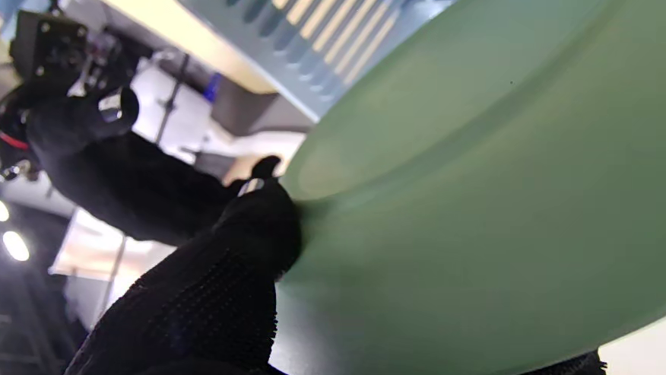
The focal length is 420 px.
1. Okay, the spot at x=478, y=205 versus the spot at x=296, y=1: which one's closer to the camera?
Options: the spot at x=478, y=205 | the spot at x=296, y=1
the spot at x=478, y=205
2. farther from camera: the spot at x=418, y=243 than the spot at x=122, y=357?
Options: Yes | No
Yes
3. How far does the spot at x=388, y=236 lie from the point of view of this shot?
Options: 4.0 centimeters | 12.8 centimeters | 5.9 centimeters | 8.7 centimeters
8.7 centimeters
4. distance camera the spot at x=611, y=176
Options: 7.0 centimeters | 2.5 centimeters | 4.2 centimeters | 1.5 centimeters
7.0 centimeters
5. Estimate the distance from the camera to the spot at x=461, y=259.
Options: 7.9 centimeters | 11.5 centimeters | 5.4 centimeters
7.9 centimeters
